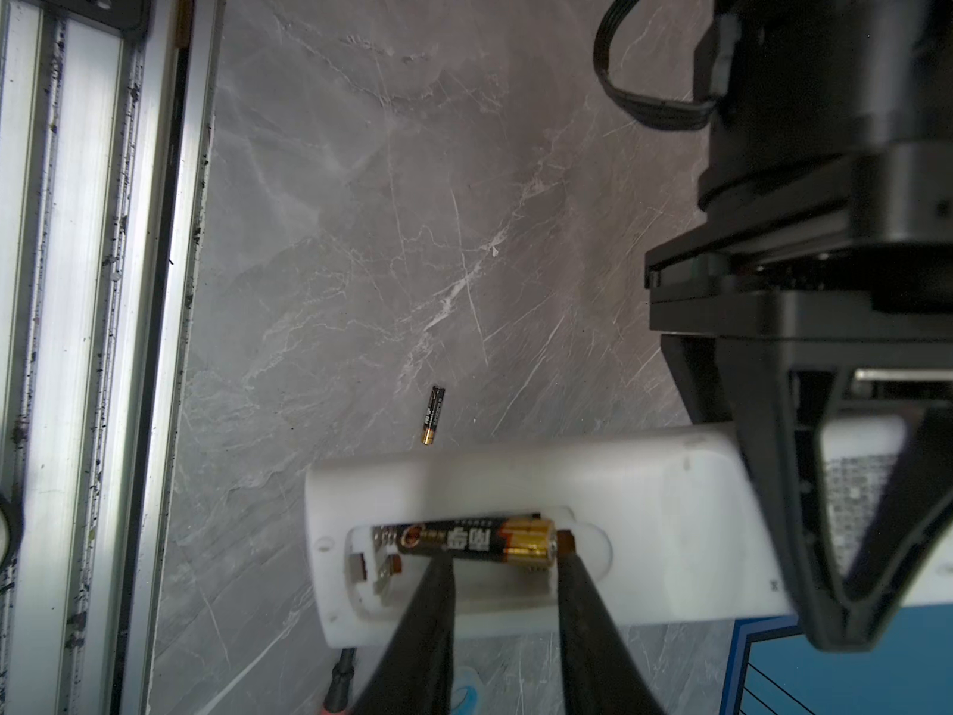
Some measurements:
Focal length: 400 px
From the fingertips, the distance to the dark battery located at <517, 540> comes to 8mm.
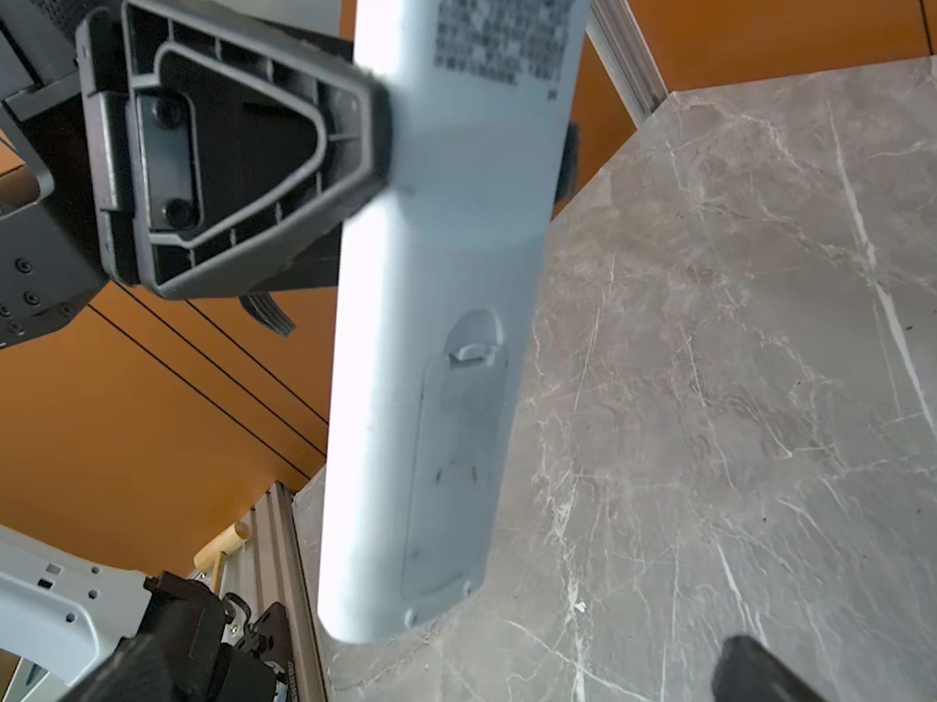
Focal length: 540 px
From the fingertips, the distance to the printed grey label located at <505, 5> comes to 109mm.
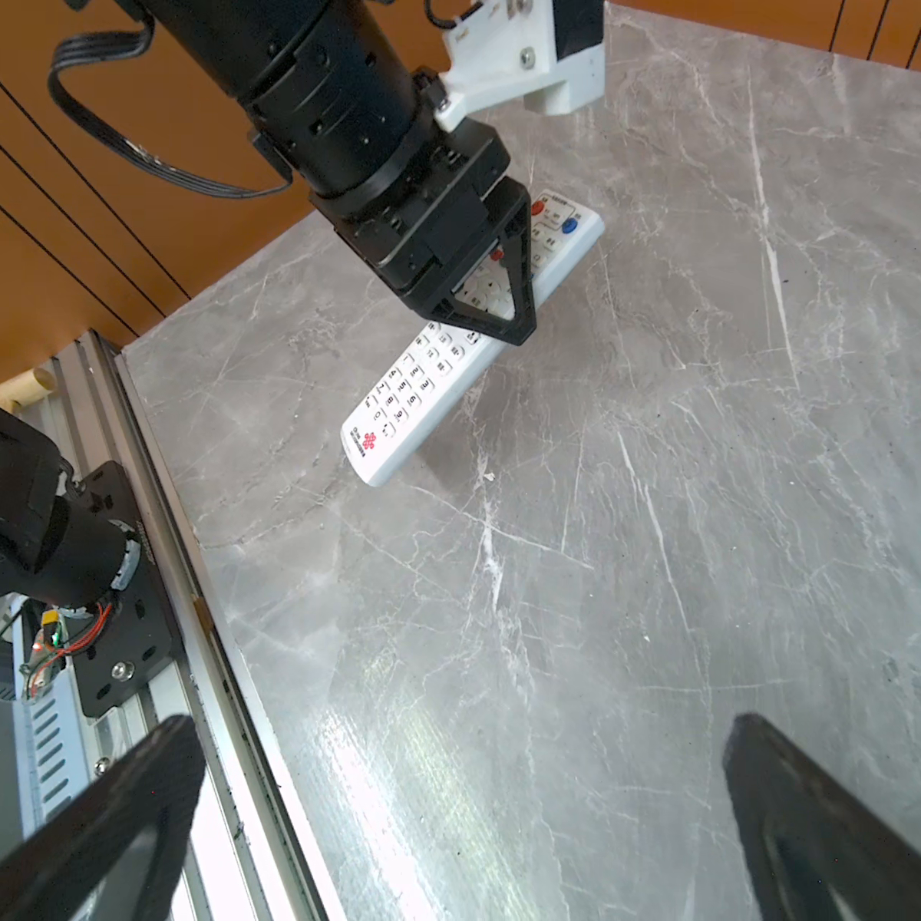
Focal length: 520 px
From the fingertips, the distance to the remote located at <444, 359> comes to 213mm.
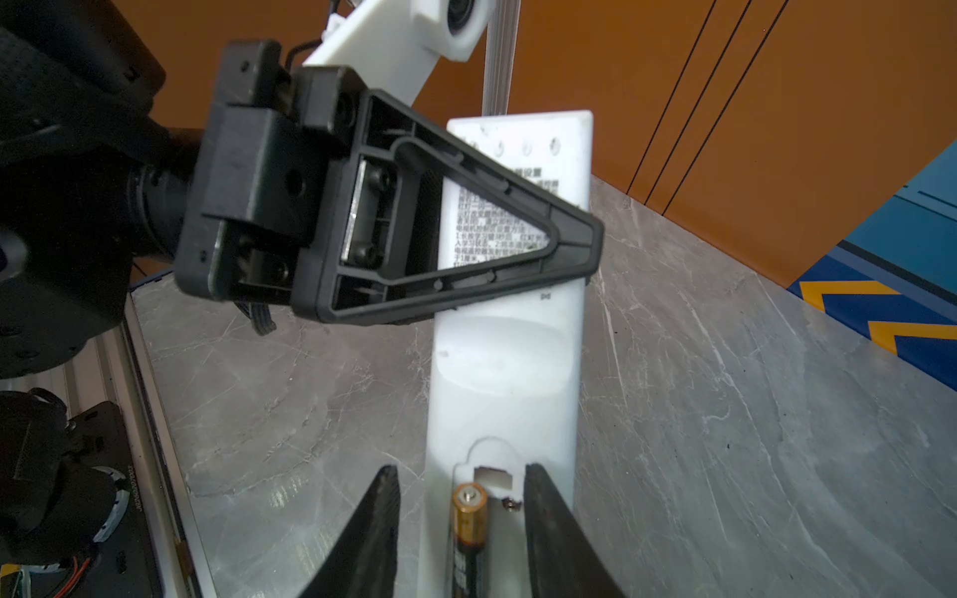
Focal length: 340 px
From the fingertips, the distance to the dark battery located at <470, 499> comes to 9mm.
